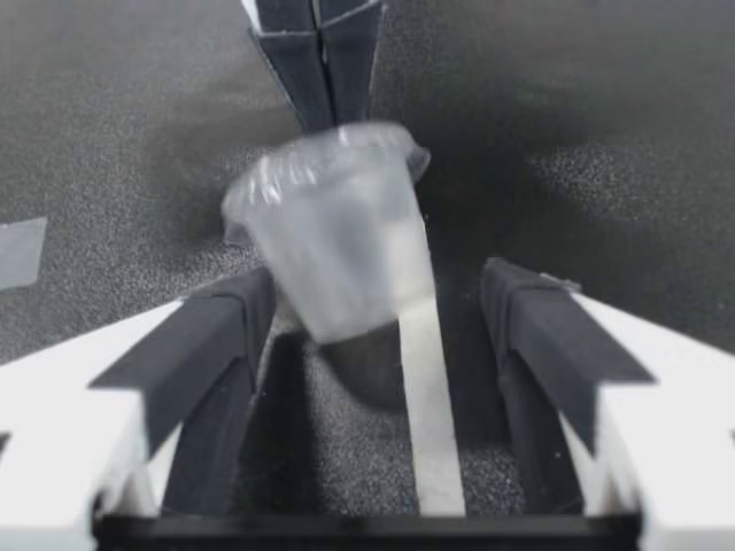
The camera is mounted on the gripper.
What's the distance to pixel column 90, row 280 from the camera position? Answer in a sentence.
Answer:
The distance from the camera to pixel column 90, row 280 comes out to 175 mm.
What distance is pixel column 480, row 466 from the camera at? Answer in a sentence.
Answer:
The estimated depth of pixel column 480, row 466 from the camera is 139 mm.
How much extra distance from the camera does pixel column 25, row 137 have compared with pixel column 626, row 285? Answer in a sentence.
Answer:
Depth-wise, pixel column 25, row 137 exceeds pixel column 626, row 285 by 50 mm.
